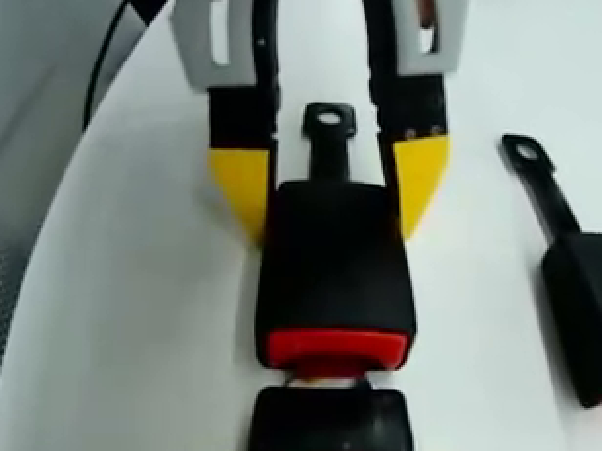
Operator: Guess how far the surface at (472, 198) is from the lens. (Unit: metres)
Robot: Approximately 0.191 m.
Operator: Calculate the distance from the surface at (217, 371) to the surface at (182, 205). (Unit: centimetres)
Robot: About 8.3 cm apart.
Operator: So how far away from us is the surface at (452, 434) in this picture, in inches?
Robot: That's 4.8 in.
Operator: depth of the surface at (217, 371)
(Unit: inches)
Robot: 5.5 in or so.
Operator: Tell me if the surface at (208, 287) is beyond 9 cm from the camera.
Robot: Yes.
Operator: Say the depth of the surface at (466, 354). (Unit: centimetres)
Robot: Close to 14.2 cm.
